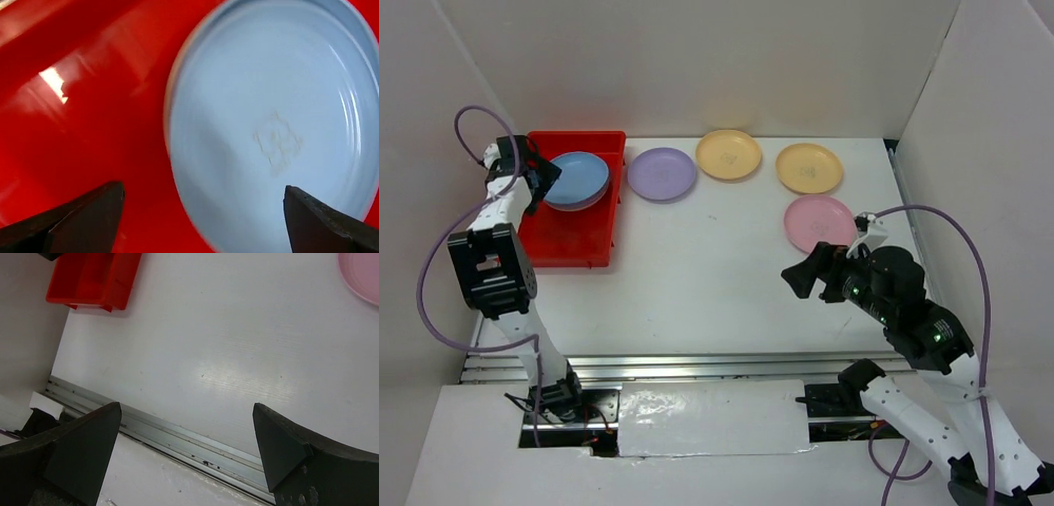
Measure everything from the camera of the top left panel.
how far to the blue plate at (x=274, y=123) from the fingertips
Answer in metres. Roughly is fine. I estimate 0.12 m.
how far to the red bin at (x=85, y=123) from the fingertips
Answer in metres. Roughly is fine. I estimate 0.12 m.
